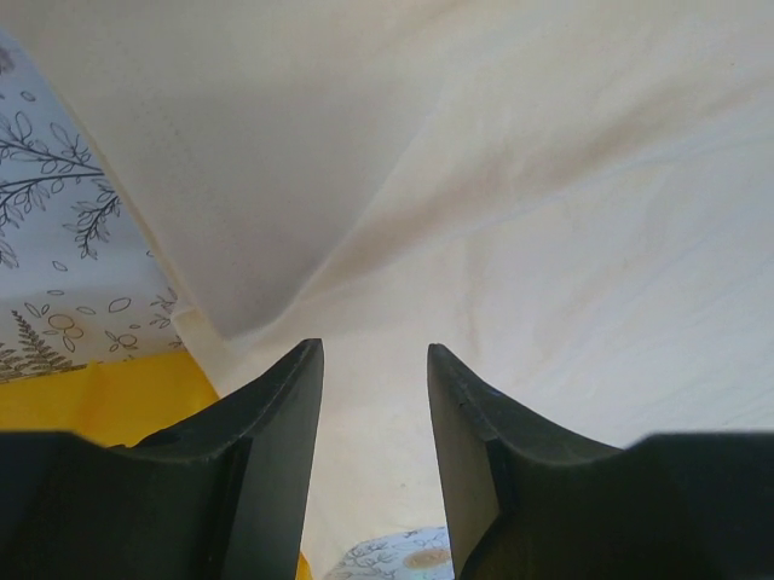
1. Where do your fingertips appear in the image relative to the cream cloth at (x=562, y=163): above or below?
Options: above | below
below
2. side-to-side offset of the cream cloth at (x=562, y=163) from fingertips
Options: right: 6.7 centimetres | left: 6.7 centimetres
right: 6.7 centimetres
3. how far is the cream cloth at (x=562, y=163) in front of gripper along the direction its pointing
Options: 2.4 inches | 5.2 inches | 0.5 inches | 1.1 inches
2.4 inches
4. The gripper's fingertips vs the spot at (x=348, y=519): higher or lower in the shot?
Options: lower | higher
higher
